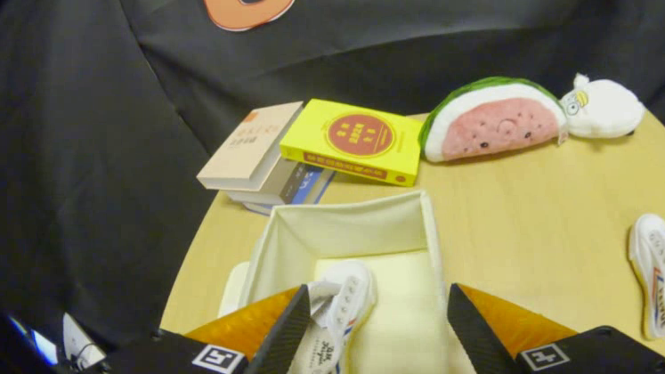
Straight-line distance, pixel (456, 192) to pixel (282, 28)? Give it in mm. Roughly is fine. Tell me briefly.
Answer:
Best guess: 624 mm.
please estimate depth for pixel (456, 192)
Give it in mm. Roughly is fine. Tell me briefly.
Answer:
The camera is 469 mm from pixel (456, 192).
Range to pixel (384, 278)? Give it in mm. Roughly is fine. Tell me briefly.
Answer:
It's 398 mm away.
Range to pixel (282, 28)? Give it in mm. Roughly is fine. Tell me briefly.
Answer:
Approximately 635 mm.
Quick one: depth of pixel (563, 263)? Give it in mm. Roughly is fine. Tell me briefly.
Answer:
Depth: 292 mm.
